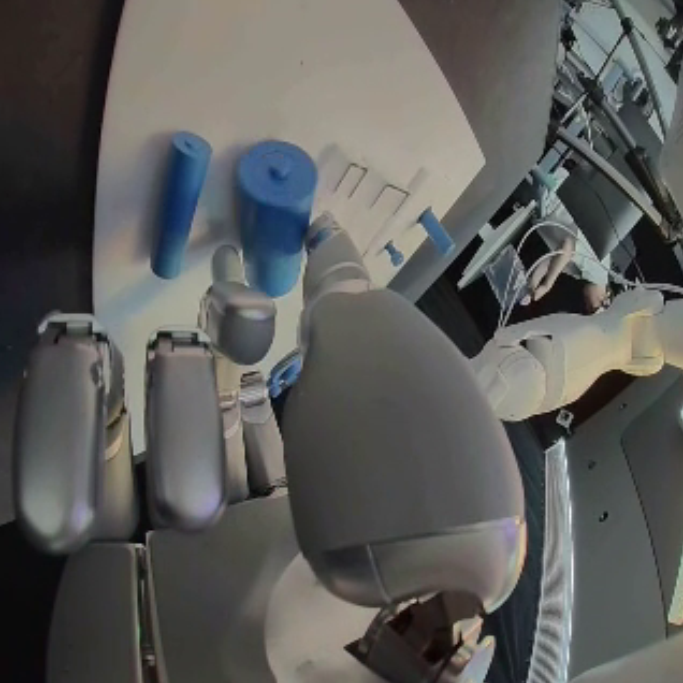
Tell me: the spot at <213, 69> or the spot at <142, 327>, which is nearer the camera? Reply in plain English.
Between the spot at <213, 69> and the spot at <142, 327>, the one that comes first in depth is the spot at <213, 69>.
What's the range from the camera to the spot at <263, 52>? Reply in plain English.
By my estimate, the spot at <263, 52> is 8.0 cm from the camera.
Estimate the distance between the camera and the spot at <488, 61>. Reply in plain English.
In camera coordinates, the spot at <488, 61> has a depth of 17.2 cm.
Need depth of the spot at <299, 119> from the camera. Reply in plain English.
Seen from the camera, the spot at <299, 119> lies at a depth of 11.4 cm.
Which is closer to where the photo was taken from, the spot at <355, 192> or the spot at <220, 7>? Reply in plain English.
Between the spot at <220, 7> and the spot at <355, 192>, the nearer to the camera turns out to be the spot at <220, 7>.
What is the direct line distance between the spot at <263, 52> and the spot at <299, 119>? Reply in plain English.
Measured point to point, the spot at <263, 52> and the spot at <299, 119> are 3.5 cm apart.
